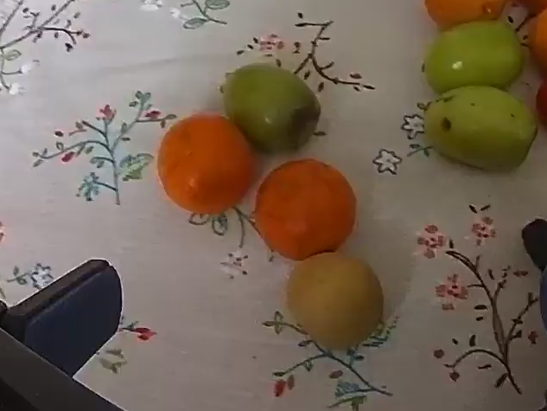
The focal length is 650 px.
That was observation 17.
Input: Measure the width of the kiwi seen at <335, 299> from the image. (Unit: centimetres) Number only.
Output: 3.0
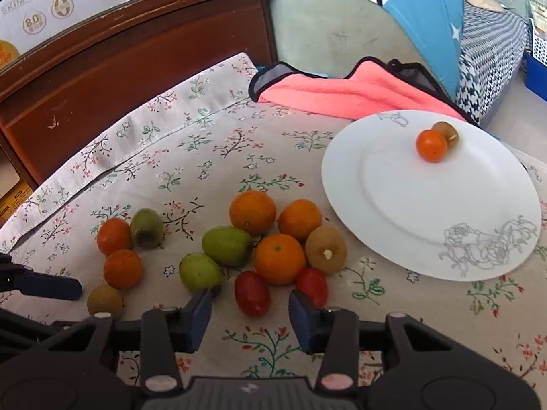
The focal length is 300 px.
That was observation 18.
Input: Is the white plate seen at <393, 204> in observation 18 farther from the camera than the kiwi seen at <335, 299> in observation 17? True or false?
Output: true
